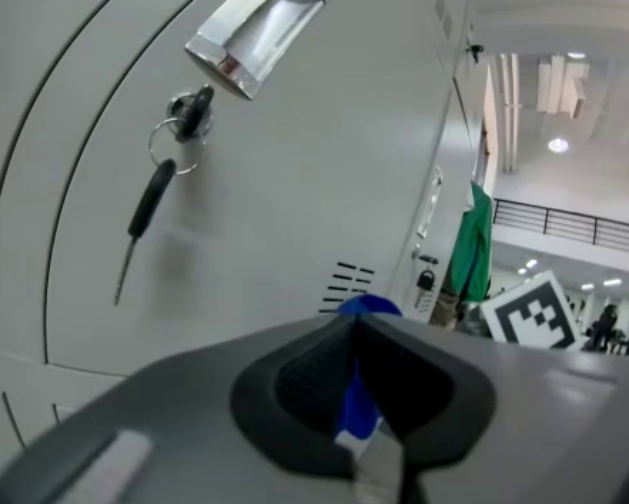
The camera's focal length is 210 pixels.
Tell me the distance from the viewpoint to the pale grey metal locker door at (318, 114). Tell me briefly.
12 cm, roughly.
What's the distance to the spot at pixel (324, 247) from the camera position? Tell me briefly.
It's 17 cm away.
Do you think the black-headed key at (149, 203) or the spot at pixel (218, 153) is closer to the camera? Tell me briefly.
Pretty sure it's the black-headed key at (149, 203).
Say how much deeper the spot at pixel (405, 160) sits than the spot at pixel (324, 109). Tell me briefly.
8 cm, approximately.
i need the depth for the spot at pixel (472, 200)
Tell me briefly.
Estimated at 97 cm.
What's the depth to the spot at pixel (163, 156)? Tell me briefly.
Looks like 8 cm.
What depth would a depth sensor at the camera report for the spot at pixel (317, 49)? Tell me briefly.
The depth is 10 cm.
How far is the pale grey metal locker door at (318, 114) located from the spot at pixel (218, 153)? Tell me briefly.
roughly 7 cm
